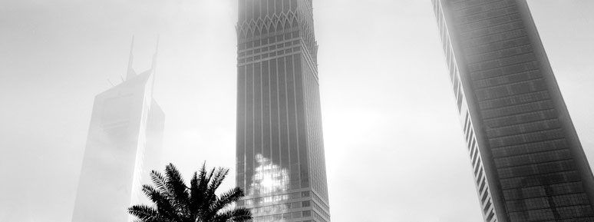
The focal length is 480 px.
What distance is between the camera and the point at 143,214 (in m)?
32.7

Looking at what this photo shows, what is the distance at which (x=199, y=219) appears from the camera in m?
33.2

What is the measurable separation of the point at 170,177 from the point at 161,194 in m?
1.30

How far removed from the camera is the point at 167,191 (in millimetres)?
33906

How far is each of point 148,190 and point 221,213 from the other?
211 inches

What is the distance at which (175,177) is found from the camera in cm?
3369

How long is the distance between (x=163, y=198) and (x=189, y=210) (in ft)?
6.48

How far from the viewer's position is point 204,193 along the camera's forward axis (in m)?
33.8

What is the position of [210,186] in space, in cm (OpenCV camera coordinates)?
(-623, 542, 3459)

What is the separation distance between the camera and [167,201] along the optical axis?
33.0 m

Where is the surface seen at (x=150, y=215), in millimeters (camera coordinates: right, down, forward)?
(-10045, 7134, 32781)

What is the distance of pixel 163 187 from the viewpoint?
3394 centimetres

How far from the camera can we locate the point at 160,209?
32.8m

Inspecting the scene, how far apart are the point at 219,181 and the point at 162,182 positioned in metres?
4.08

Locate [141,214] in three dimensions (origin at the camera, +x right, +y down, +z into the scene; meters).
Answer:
(-10.58, 7.05, 32.66)

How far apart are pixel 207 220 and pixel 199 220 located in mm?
586

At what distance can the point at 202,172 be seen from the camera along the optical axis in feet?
114

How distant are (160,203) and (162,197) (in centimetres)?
51
